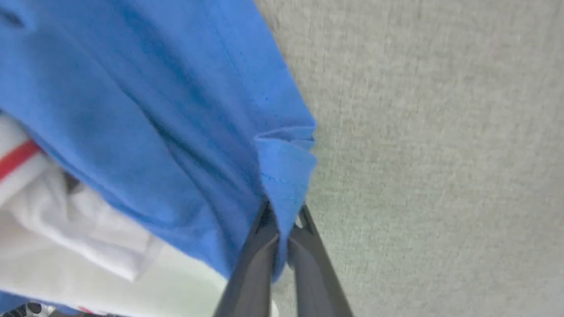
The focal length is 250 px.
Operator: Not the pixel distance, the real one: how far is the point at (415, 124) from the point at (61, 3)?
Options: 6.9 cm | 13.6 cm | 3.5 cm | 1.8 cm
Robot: 13.6 cm
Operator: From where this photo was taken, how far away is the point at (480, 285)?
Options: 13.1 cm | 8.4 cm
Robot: 13.1 cm
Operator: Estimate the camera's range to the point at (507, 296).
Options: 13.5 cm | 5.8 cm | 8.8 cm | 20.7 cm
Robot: 13.5 cm
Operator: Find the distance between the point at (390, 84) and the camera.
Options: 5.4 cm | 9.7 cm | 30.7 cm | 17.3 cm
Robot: 9.7 cm
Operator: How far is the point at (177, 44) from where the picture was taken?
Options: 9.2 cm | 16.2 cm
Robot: 9.2 cm
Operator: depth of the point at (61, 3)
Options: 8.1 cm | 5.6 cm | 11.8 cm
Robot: 8.1 cm
